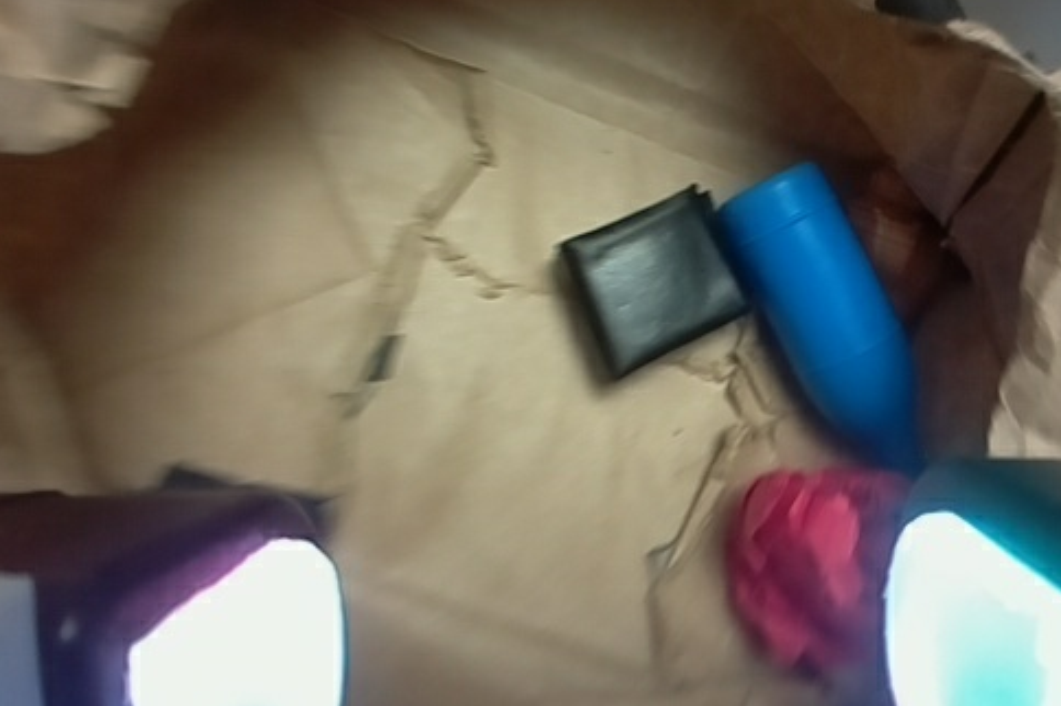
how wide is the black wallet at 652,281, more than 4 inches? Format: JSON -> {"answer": false}
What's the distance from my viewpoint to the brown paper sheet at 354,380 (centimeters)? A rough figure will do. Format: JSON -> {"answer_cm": 24}
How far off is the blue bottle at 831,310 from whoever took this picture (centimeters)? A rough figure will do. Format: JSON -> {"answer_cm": 23}
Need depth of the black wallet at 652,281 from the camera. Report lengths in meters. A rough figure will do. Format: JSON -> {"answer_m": 0.24}
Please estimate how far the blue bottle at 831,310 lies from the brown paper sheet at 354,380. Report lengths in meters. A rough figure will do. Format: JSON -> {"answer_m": 0.16}
